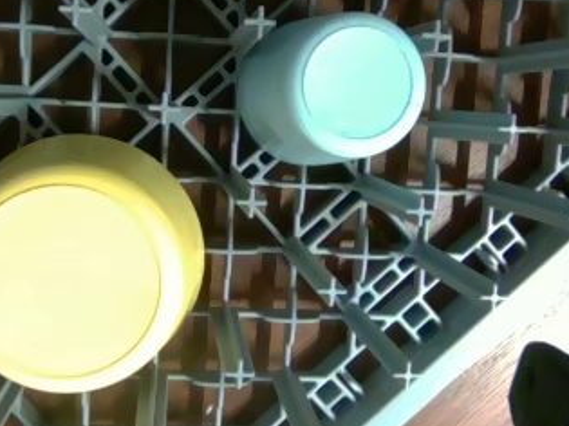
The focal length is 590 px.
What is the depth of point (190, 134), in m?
0.319
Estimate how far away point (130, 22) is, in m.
0.317
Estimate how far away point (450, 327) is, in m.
0.337
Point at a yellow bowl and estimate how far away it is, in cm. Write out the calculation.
Location: (74, 250)
Opposite edges: (16, 381), (133, 149)
Size in pixels = sqrt((133 - 16)^2 + (381 - 149)^2) = 260 px
Actual size ≈ 11.0 cm
Distance from the camera = focal length * actual size / size in pixels = 590 * 11.0 / 260 = 25.0 cm
